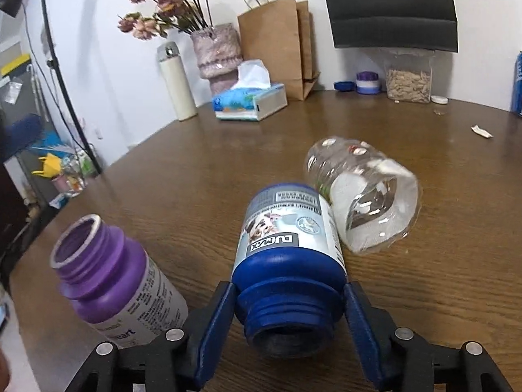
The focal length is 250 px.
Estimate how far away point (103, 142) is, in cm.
132.0
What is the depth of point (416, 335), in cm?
7.1
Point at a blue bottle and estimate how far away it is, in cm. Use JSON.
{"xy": [289, 253], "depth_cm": 11.3}
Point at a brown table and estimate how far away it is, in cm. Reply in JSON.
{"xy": [477, 269], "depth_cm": 15.2}
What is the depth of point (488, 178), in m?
0.228
